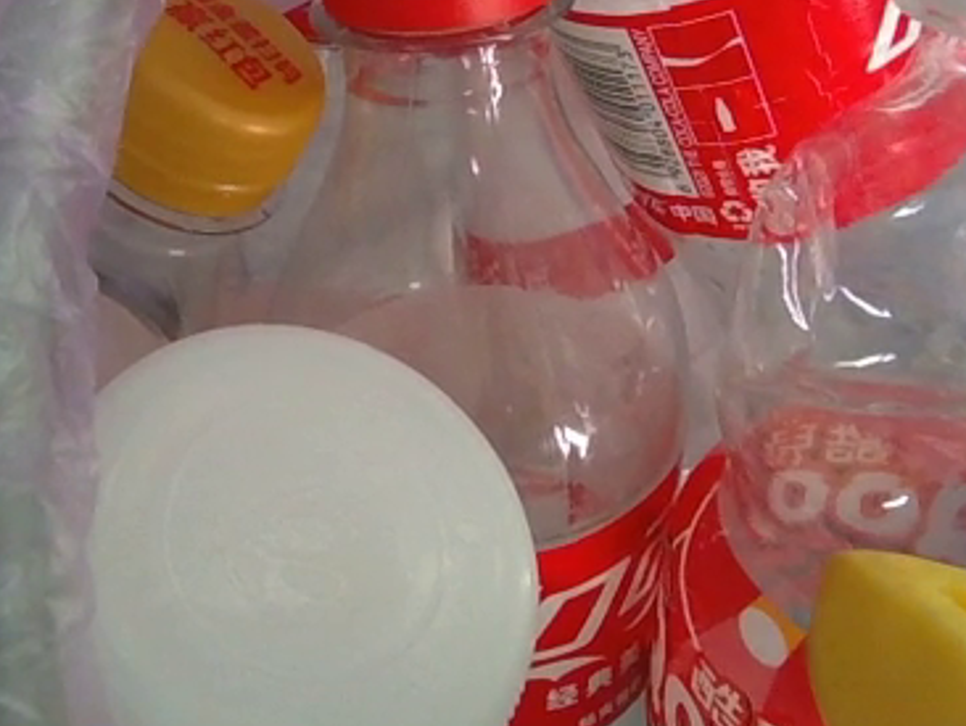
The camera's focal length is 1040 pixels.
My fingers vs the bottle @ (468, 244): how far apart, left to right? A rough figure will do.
Right by 15 millimeters.

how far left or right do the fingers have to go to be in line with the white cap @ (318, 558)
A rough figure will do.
Left by 3 millimeters.

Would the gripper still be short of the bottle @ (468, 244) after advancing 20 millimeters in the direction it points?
Yes.

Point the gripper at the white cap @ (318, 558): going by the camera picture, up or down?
Up.

